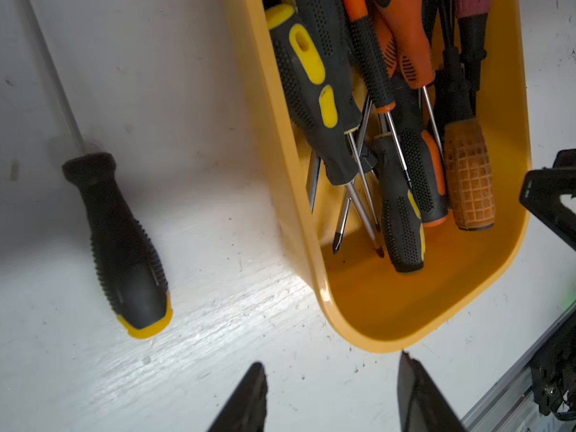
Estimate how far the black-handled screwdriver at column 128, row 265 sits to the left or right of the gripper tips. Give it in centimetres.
Left 8.3cm
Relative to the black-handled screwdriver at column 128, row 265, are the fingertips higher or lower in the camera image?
Lower
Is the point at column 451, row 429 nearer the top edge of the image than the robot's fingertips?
No
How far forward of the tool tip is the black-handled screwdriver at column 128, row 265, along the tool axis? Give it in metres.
About 0.041m
